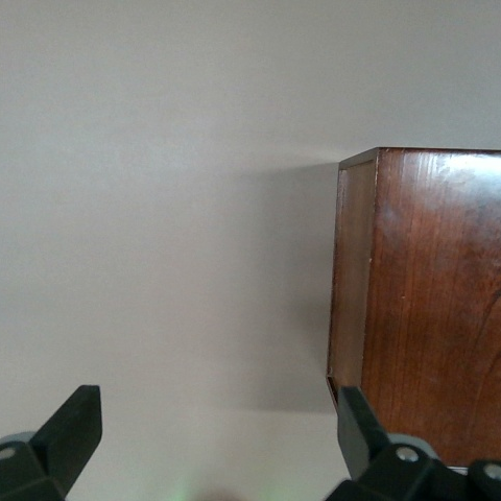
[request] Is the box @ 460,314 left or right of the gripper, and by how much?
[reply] right by 23.5 centimetres
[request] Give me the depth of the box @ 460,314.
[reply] 41.8 centimetres
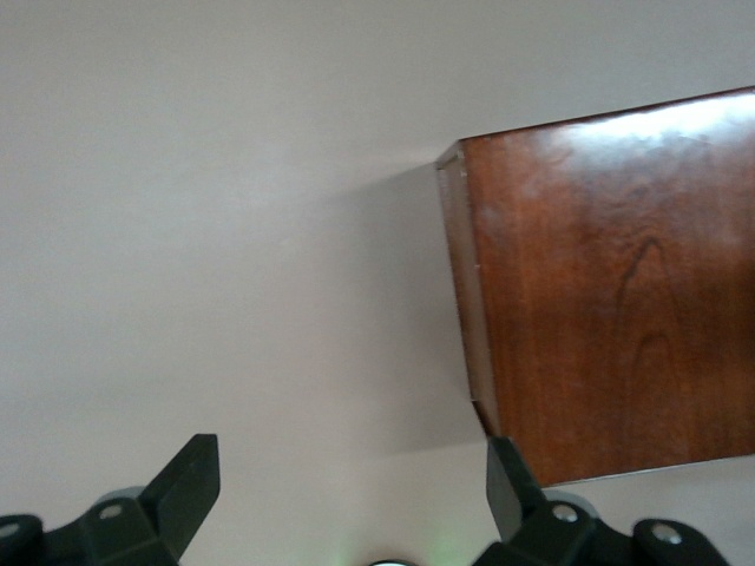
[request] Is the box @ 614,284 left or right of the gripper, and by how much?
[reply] right by 22.2 centimetres
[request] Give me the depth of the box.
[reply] 41.4 centimetres
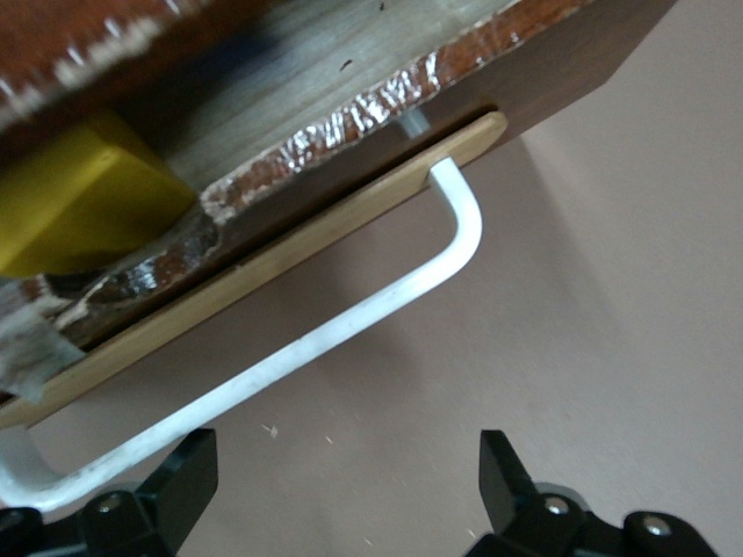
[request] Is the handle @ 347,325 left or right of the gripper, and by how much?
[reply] right by 0.2 centimetres
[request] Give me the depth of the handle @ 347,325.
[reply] 13.6 centimetres
